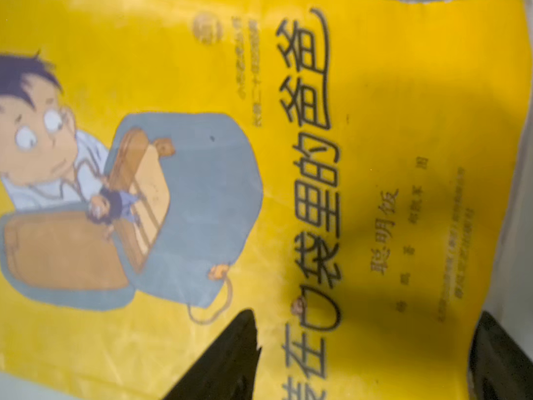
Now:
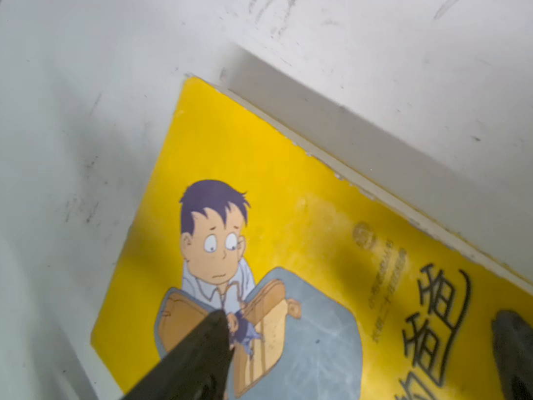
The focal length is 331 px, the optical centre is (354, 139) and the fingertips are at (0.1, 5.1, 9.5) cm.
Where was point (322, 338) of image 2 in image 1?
[205, 156]
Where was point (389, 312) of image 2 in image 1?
[262, 91]
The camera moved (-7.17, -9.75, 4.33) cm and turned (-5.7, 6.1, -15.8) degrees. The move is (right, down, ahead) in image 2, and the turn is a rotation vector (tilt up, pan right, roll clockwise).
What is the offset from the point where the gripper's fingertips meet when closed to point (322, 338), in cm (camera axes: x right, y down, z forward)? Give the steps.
Same point in image 1: (205, 156)
Lens distortion: small
Corrected for the turn = (205, 156) rotated by (5.7, -6.1, 15.8) degrees = (165, 75)
Disparity in y = 75 − 338 = -263 px
Pixels from centre = 75 − 139 = -64 px
Depth = (focal length × move down − pixels from centre × move ahead) / disparity = (331 × (-9.75) − (-64) × 4.33) / (-263) = (-3227.25 − (-277.12)) / (-263) = -2950.13 / (-263) = 11.2 cm
Right of the camera ≈ -1.1 cm
Down from the camera ≈ 6.3 cm
From the fingertips = (right, down, depth) − fingertips = (-1.1, 6.3, 11.2) − (0.1, 5.1, 9.5) = (-1.2, 1.2, 1.7) cm
Between the fingers? no
